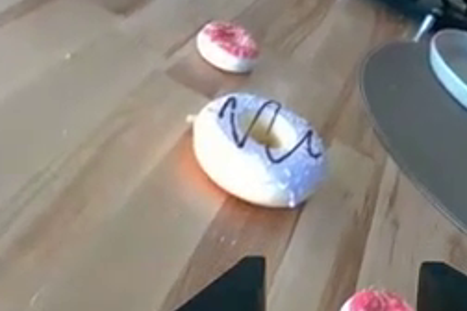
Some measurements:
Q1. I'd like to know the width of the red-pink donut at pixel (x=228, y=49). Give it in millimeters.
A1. about 46 millimeters

